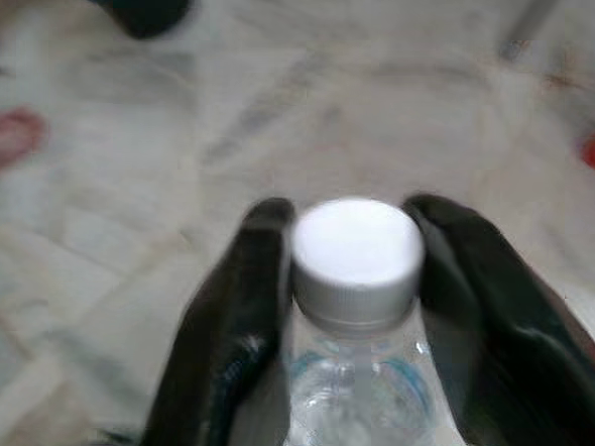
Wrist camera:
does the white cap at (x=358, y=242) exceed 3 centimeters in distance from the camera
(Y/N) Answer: Y
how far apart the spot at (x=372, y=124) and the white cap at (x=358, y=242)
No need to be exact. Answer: Straight-line distance, the spot at (x=372, y=124) to the white cap at (x=358, y=242): 83 centimeters.
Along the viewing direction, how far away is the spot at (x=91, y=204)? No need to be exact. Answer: From where the picture was taken, the spot at (x=91, y=204) is about 93 centimeters away.
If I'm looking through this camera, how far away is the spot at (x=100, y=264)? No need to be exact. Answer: In camera coordinates, the spot at (x=100, y=264) has a depth of 88 centimeters.
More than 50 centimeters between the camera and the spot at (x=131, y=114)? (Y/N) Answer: Y
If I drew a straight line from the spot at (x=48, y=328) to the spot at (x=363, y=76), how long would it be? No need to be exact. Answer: Measured in 3D, the distance from the spot at (x=48, y=328) to the spot at (x=363, y=76) is 86 centimeters.
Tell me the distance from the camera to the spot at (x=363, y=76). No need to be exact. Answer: The estimated depth of the spot at (x=363, y=76) from the camera is 90 centimeters.
